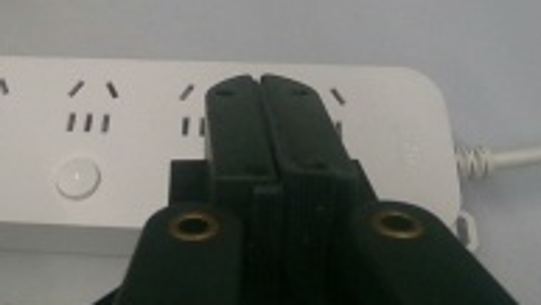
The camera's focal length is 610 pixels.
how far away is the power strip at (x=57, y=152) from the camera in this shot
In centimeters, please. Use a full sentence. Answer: In this image, the depth of the power strip at (x=57, y=152) is roughly 21.1 cm.
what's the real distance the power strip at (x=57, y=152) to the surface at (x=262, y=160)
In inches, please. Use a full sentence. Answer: The estimated distance from the surface at (x=262, y=160) to the power strip at (x=57, y=152) is 5.8 in.
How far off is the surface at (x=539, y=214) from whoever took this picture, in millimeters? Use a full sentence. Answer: The estimated depth of the surface at (x=539, y=214) from the camera is 251 mm.
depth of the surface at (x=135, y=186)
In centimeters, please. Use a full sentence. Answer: The surface at (x=135, y=186) has a depth from the camera of 20.9 cm.
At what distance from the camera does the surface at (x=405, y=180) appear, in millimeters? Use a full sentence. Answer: The distance between the lens and the surface at (x=405, y=180) is 217 mm.
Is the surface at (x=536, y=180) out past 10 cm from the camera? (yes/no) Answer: yes
